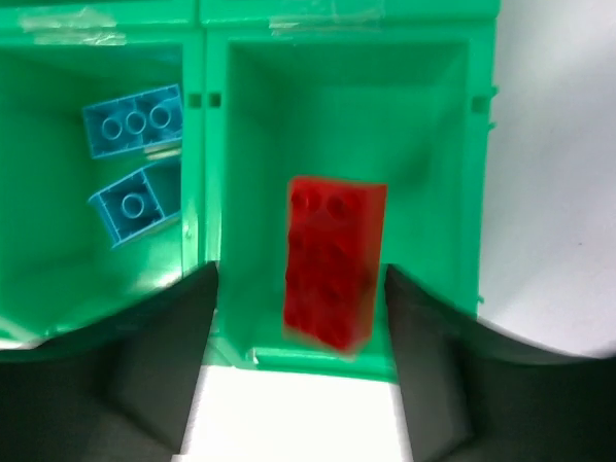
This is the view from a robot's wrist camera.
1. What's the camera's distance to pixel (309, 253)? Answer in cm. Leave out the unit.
14.0
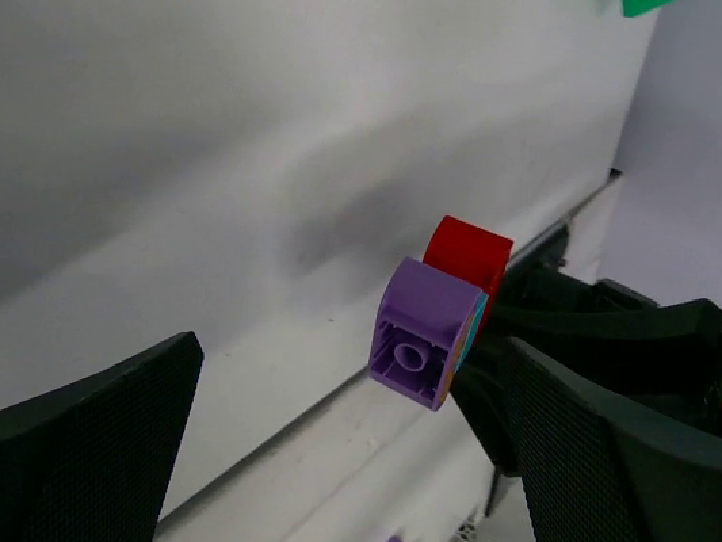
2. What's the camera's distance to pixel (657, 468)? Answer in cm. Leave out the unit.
7.0
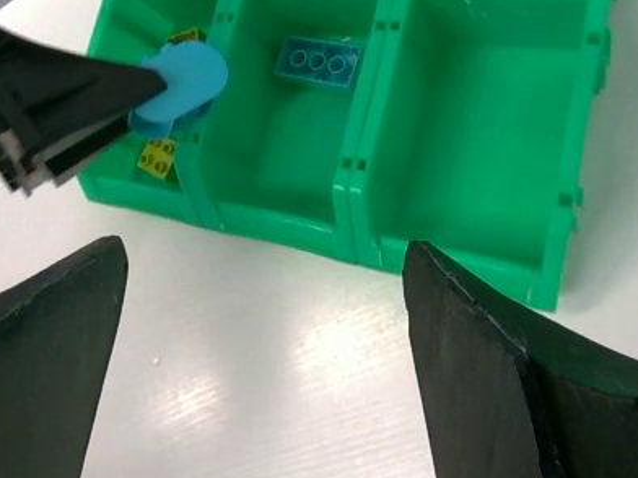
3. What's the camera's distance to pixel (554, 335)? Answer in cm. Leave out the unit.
9.3
